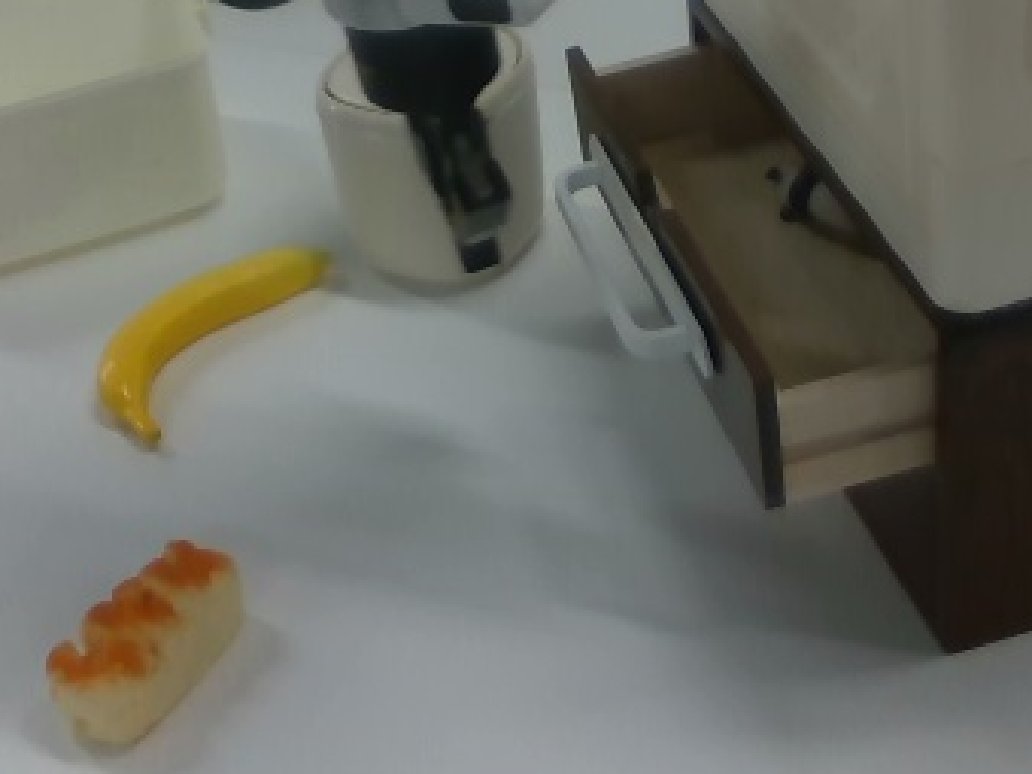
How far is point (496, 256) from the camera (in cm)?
99.9
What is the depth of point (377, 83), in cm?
90.8
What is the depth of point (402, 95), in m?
0.905
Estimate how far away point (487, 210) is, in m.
0.936
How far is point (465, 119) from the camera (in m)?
0.915
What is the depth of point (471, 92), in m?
0.910
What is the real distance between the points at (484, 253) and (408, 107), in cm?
12.0
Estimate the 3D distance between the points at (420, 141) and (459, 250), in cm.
8.6
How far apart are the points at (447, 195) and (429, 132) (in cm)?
4.1
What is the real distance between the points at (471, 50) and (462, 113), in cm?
3.4
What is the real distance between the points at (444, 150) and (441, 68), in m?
0.047
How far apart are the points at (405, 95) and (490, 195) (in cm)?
6.6
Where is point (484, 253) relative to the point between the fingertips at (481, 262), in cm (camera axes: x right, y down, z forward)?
0.1, -0.6, -2.0
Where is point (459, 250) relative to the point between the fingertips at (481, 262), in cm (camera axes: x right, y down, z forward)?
-1.2, -0.7, -1.8
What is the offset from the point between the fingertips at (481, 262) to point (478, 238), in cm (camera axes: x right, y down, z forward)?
-0.2, -1.4, -2.5
